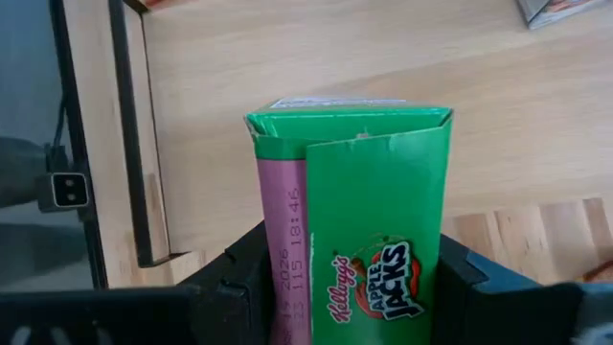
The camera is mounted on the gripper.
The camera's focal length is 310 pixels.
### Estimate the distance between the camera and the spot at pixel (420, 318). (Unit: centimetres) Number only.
7.1

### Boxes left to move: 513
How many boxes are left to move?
There are 513 boxes left to move.

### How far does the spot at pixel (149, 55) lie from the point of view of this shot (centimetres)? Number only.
25.2

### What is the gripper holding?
It is holding a green Kellogg's Apple Jacks box.

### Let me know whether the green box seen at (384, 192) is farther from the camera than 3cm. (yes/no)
yes

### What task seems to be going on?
A small cereal box seems to be getting picked up or moved over a wooden surface.

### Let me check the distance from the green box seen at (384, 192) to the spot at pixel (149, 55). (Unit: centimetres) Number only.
26.0

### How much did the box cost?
I can't tell the price from the photo.

